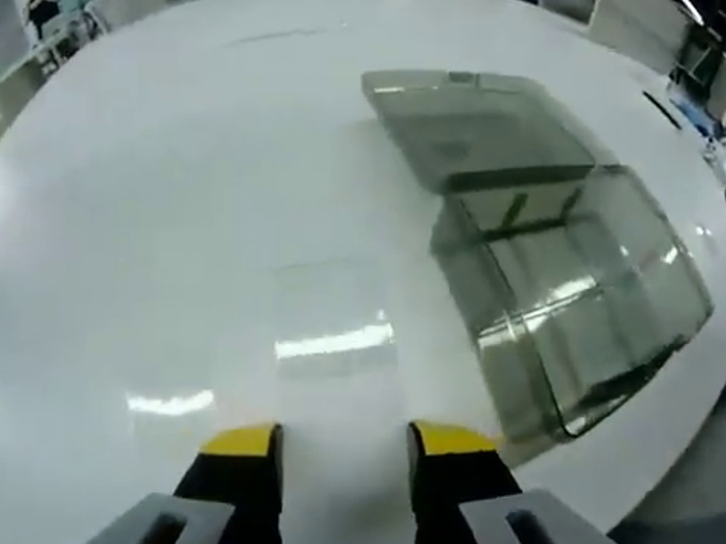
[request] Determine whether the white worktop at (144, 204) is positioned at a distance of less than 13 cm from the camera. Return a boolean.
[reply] false
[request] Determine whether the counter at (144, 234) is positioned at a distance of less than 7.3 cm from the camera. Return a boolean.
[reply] false
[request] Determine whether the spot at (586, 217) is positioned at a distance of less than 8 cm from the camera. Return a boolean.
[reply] false
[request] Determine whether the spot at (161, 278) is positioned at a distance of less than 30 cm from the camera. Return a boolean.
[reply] true
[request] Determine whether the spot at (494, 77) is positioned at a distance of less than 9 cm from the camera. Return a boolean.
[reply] false
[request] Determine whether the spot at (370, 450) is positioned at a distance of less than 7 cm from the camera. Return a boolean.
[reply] false
